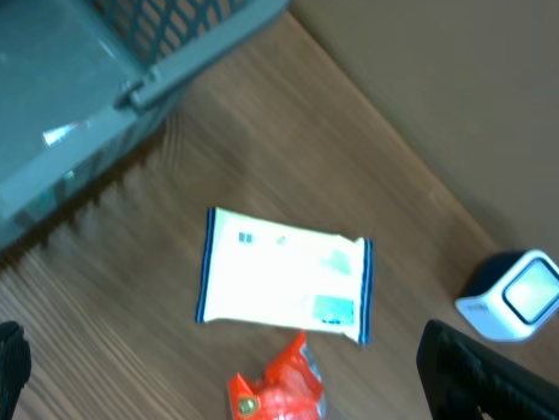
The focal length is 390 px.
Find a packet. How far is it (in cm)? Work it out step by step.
Pixel: (286, 274)
Opposite edges: (281, 325), (294, 228)
Apparent size = √((294 - 281)² + (325 - 228)²) = 98 px
True size ≈ 12.2 cm
Depth = focal length × true size / apparent size = 390 × 12.2 / 98 = 48.6 cm
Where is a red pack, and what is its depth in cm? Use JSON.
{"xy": [280, 396], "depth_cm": 42.2}
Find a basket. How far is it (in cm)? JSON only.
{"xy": [11, 83], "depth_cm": 42.7}
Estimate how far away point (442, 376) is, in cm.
8.5
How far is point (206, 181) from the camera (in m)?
0.507
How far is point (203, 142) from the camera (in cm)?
51.7
